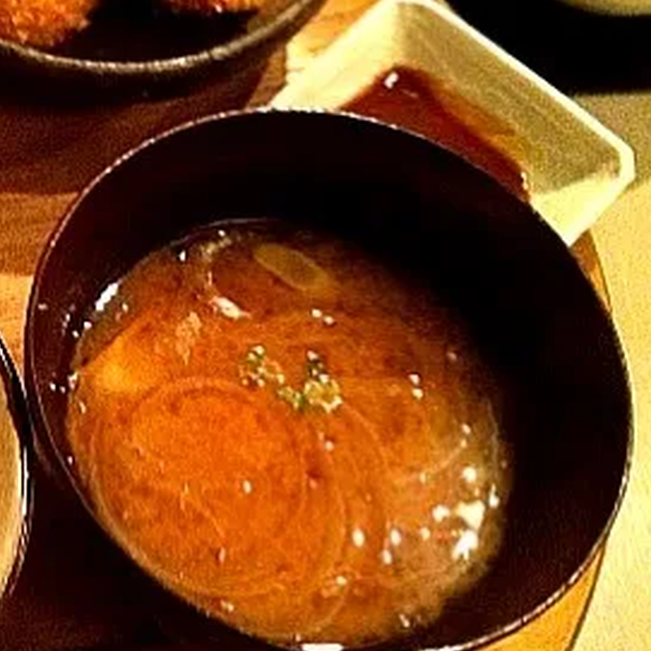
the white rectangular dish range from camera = 22 inches.
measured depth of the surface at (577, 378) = 19 inches.
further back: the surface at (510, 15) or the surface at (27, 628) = The surface at (510, 15).
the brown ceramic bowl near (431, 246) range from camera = 20 inches.
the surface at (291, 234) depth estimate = 21 inches.
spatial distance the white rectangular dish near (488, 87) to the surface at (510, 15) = 2 inches.
